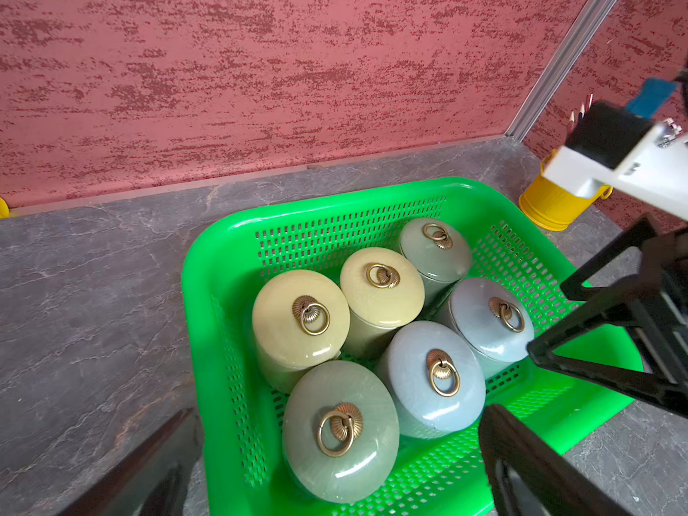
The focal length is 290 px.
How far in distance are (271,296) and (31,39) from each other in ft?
1.079

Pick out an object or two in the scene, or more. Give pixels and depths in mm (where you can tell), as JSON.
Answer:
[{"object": "blue-grey tea canister", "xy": [488, 317], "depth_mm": 268}, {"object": "brass ring", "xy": [445, 380]}, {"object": "grey-green tea canister", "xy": [340, 429], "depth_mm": 187}]

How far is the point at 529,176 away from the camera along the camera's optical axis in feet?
2.001

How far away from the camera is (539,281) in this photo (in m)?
0.336

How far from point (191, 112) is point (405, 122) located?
0.377m

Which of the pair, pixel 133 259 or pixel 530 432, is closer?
pixel 530 432

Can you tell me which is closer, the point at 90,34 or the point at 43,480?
the point at 43,480

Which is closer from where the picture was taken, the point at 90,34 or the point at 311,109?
the point at 90,34

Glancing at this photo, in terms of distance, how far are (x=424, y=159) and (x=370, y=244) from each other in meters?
0.290

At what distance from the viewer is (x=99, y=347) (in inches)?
10.88

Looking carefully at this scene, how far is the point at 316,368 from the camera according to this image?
21.4 cm

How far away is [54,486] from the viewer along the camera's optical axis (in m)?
0.216

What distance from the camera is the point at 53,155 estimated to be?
345mm

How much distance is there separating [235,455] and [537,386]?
317 millimetres

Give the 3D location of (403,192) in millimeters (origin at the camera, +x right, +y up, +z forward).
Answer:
(69, 72, 340)

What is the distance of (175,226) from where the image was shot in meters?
0.373

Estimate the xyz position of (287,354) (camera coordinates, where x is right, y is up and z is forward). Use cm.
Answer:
(-4.2, -6.7, 21.5)

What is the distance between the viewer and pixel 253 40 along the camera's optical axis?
35.1 cm
